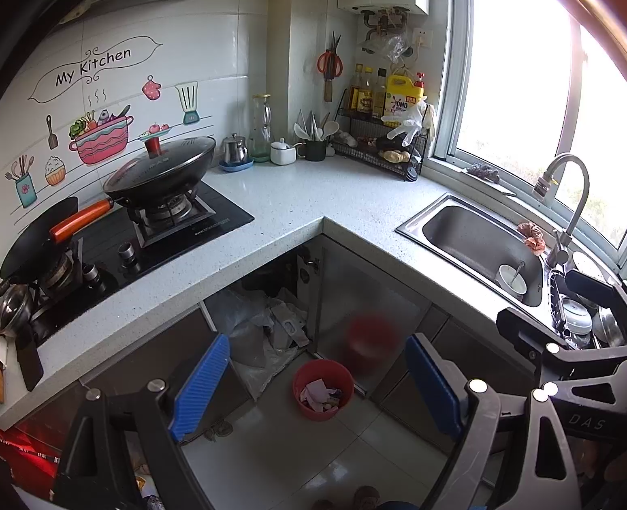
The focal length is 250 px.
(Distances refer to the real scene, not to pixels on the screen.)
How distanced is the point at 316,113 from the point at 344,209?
0.496 metres

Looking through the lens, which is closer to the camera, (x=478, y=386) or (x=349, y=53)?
(x=478, y=386)

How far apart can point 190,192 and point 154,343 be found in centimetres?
39.2

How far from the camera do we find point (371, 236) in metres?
0.521

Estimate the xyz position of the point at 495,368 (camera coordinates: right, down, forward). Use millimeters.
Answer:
(411, 249, 408)

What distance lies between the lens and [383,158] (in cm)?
84.0

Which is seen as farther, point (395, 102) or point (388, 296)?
point (395, 102)

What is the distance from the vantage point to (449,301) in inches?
15.76

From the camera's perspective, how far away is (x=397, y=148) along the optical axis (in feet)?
2.584

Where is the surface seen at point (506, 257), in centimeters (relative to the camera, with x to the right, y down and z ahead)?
(62.4, -0.1, 62.9)

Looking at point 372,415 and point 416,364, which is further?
point 372,415

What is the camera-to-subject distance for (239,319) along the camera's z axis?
70.7 cm

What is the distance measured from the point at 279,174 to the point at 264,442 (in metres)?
1.016

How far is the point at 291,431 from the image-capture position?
0.833m

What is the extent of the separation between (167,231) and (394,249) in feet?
1.628

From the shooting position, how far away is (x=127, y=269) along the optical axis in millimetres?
400

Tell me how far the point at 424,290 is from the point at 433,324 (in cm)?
12.1

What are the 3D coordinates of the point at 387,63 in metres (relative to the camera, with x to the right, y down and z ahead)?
(0.263, -0.697, 0.676)

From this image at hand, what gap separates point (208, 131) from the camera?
73.8 cm

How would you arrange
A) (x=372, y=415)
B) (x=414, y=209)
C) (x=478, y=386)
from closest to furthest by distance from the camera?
(x=478, y=386) < (x=414, y=209) < (x=372, y=415)

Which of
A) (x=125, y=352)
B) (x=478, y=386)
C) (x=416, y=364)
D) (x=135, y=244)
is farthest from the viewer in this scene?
(x=135, y=244)

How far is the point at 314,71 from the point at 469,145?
63.1 cm

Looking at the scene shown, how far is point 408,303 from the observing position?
51.8 cm
